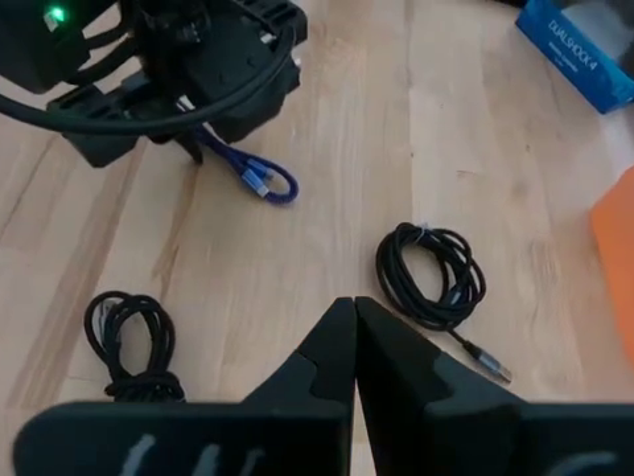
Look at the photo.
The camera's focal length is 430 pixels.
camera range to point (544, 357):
33.6cm
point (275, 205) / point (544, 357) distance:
24.5cm
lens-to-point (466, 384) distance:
6.3cm
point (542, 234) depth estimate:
39.6cm
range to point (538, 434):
3.5cm
